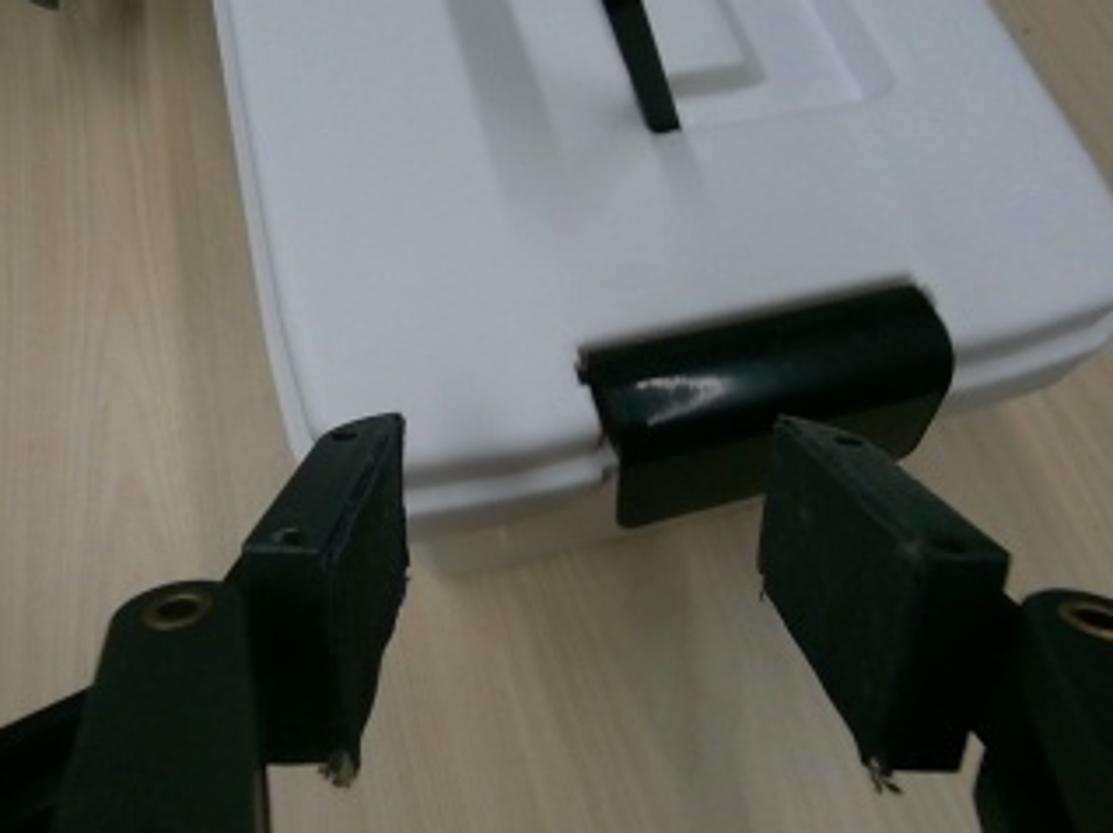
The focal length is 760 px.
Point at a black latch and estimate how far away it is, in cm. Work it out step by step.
Location: (841, 362)
Edges: (611, 438), (951, 354)
Size in pixels = sqrt((951 - 611)**2 + (438 - 354)**2) = 350 px
Actual size ~ 6.8 cm
Distance from the camera = focal length * actual size / size in pixels = 760 * 6.8 / 350 = 14.8 cm
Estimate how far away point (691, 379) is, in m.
0.141
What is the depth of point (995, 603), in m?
0.069
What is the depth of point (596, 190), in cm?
16.1
